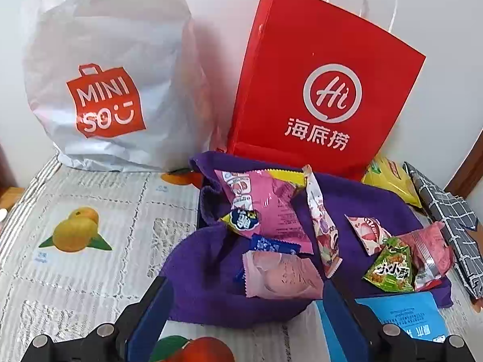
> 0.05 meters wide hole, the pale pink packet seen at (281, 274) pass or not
Yes
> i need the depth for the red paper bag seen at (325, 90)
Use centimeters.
About 27.9 centimeters
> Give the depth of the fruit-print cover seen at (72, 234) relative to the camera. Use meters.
About 0.215 meters
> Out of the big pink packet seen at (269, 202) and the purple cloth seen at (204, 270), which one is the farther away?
The big pink packet
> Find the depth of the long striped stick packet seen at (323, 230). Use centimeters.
About 25.1 centimeters
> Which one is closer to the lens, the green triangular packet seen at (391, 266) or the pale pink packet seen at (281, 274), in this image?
The pale pink packet
